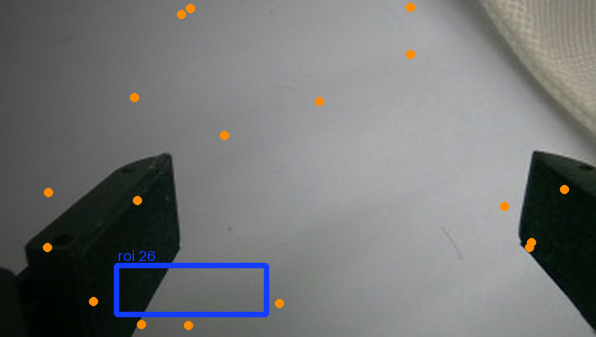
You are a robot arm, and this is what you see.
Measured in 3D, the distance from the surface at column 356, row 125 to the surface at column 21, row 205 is 0.133m.
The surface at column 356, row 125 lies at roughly 0.175m from the camera.
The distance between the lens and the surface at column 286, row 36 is 0.203m.
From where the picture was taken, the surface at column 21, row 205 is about 0.153m away.
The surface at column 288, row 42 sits 0.201m from the camera.
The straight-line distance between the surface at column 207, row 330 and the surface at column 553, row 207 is 0.104m.
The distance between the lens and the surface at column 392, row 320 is 0.135m.
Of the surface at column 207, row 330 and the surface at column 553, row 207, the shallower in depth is the surface at column 553, row 207.
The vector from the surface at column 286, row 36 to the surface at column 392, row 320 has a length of 0.139m.
